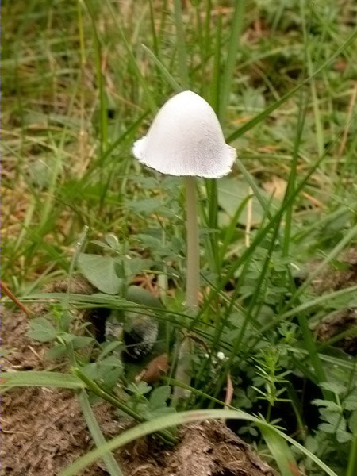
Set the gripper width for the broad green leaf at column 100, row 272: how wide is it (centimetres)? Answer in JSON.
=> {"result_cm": 1.4}
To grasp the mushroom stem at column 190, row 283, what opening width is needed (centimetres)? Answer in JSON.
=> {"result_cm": 0.4}
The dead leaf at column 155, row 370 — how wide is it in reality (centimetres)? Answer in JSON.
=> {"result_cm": 0.7}
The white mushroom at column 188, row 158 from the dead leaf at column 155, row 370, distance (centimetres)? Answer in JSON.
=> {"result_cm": 9.2}
